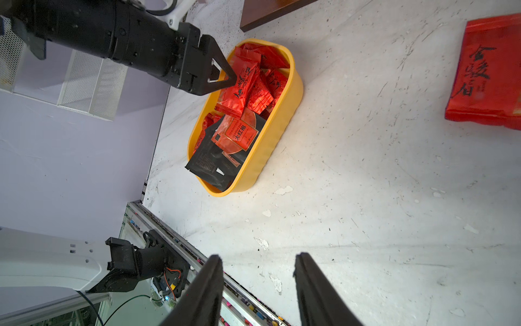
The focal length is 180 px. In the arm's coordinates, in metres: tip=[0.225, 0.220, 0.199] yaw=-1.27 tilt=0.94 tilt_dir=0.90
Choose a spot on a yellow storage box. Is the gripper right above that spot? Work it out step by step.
Yellow storage box: pixel (288, 102)
Spot straight below the gripper: (344, 233)
Error right in the picture ≈ -0.048 m
Error up in the picture ≈ 0.170 m
Picture right, in the arm's axes = (cos(yaw), sin(yaw)) = (cos(-1.27), sin(-1.27)) = (0.296, -0.955)
Picture up, in the arm's axes = (-sin(yaw), cos(yaw)) = (0.955, 0.296)
Move = error right × picture right + error up × picture up = -0.048 × (0.296, -0.955) + 0.170 × (0.955, 0.296) = (0.148, 0.096) m
Target = tip + move = (0.225, 0.220) + (0.148, 0.096) = (0.373, 0.316) m
Length of the move = √(0.148² + 0.096²) = 0.176 m
Lined up (within 0.02 m)? 0.176 ≥ 0.02, so no
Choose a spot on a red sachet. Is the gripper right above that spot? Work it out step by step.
Red sachet: pixel (272, 61)
Spot straight below the gripper: (344, 233)
Error right in the picture ≈ -0.074 m
Error up in the picture ≈ 0.249 m
Picture right, in the arm's axes = (cos(yaw), sin(yaw)) = (cos(-1.27), sin(-1.27)) = (0.296, -0.955)
Picture up, in the arm's axes = (-sin(yaw), cos(yaw)) = (0.955, 0.296)
Move = error right × picture right + error up × picture up = -0.074 × (0.296, -0.955) + 0.249 × (0.955, 0.296) = (0.216, 0.144) m
Target = tip + move = (0.225, 0.220) + (0.216, 0.144) = (0.441, 0.364) m
Length of the move = √(0.216² + 0.144²) = 0.260 m
Lined up (within 0.02 m)? 0.260 ≥ 0.02, so no
